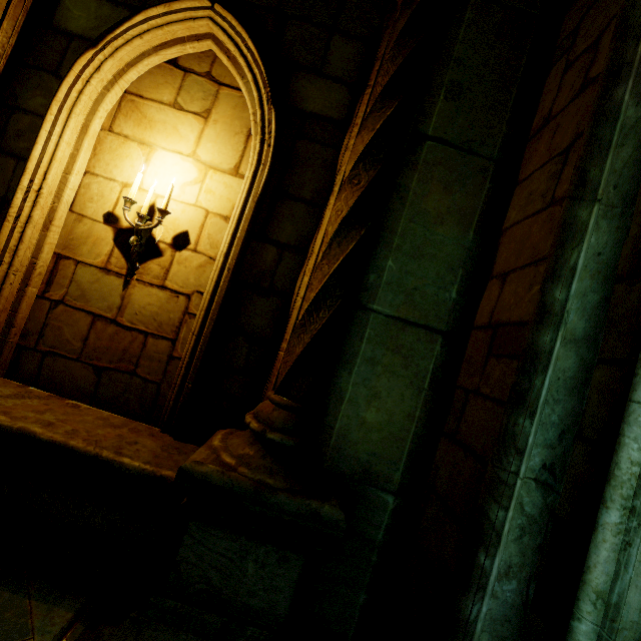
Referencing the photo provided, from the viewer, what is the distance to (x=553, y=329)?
1.48 m

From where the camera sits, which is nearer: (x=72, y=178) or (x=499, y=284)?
(x=499, y=284)

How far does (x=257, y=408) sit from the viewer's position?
2576 millimetres

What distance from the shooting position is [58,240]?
3.17 m

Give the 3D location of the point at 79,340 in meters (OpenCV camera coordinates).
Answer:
(-2.35, 0.19, 3.12)

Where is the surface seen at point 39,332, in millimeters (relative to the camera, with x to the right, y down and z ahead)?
(-2727, 112, 3111)

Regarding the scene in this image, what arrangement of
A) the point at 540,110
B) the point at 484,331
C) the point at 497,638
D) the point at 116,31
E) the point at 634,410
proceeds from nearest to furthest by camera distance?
the point at 634,410, the point at 497,638, the point at 484,331, the point at 540,110, the point at 116,31

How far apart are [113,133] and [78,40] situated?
837 millimetres

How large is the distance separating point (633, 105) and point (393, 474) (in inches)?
97.0

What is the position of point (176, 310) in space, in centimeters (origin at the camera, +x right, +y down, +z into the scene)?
(-141, -9, 315)

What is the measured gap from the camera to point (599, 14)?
191cm

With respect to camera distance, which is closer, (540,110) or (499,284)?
(499,284)

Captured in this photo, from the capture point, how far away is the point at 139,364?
3115mm

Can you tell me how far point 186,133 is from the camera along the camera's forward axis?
3246 millimetres

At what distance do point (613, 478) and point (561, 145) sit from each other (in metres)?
1.81

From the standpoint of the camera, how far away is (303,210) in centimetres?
302

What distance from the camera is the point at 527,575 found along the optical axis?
1350 mm

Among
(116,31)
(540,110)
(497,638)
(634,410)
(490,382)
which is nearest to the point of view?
(634,410)

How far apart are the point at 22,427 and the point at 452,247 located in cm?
336

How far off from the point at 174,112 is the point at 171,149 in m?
0.39

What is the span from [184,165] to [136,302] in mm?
1458

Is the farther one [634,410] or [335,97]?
[335,97]

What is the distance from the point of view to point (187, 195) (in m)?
3.22
